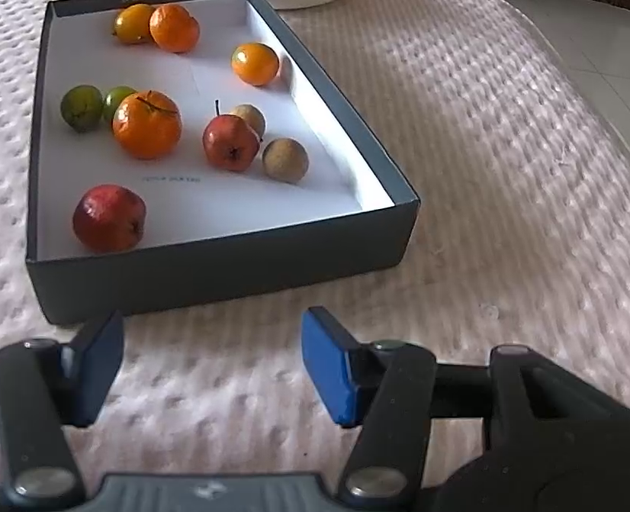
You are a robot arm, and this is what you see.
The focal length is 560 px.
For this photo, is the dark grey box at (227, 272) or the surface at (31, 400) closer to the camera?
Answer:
surface at (31, 400)
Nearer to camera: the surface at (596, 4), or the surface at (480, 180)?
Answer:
surface at (480, 180)
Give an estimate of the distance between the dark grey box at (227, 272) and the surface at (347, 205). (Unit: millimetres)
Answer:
97
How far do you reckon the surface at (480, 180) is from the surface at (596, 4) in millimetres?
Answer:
2505
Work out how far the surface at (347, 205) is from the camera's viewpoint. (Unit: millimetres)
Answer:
311
